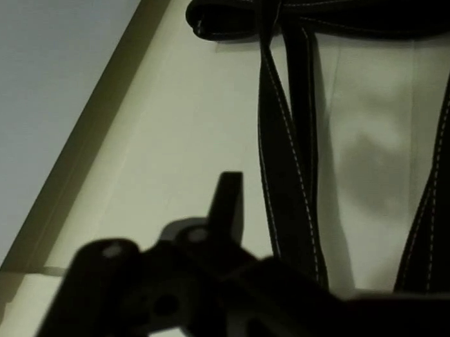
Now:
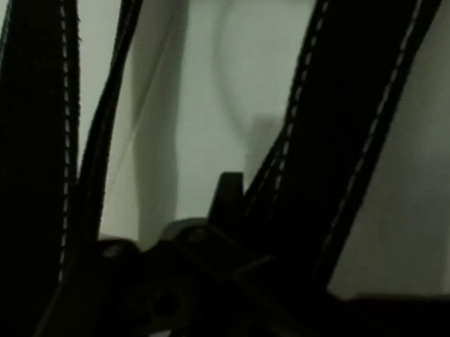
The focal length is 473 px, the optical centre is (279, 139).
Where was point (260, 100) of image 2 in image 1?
[391, 194]
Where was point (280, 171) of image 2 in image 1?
[434, 215]
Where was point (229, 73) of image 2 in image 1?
[367, 180]
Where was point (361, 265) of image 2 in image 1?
out of view
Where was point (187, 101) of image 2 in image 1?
[343, 200]
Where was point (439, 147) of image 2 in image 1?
out of view
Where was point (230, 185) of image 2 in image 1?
on the gripper
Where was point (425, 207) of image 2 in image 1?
out of view
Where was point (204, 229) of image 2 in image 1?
on the gripper
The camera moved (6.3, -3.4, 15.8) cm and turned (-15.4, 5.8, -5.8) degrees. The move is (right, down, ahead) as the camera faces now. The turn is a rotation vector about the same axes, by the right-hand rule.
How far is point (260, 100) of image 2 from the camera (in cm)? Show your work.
Match in image 1: (391, 194)
Lens distortion: small
Corrected for the turn = (391, 194) rotated by (15.4, -5.8, 5.8) degrees = (342, 75)
Disparity in x = 342 - 260 = 82 px
Pixels from centre = 342 - 279 = 63 px
Depth = (focal length · move right - pixels from centre · move ahead) / disparity = (473 · 6.3 - 63 · 15.8) / 82 = (2979.9 - 995.4) / 82 = 1984.5 / 82 = 24.2 cm
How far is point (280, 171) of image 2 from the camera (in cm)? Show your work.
Match in image 1: (434, 215)
Lens distortion: small
Corrected for the turn = (434, 215) rotated by (15.4, -5.8, 5.8) degrees = (379, 99)
Disparity in x = 379 - 280 = 99 px
Pixels from centre = 379 - 279 = 100 px
Depth = (focal length · move right - pixels from centre · move ahead) / disparity = (473 · 6.3 - 100 · 15.8) / 99 = (2979.9 - 1580) / 99 = 1399.9 / 99 = 14.1 cm
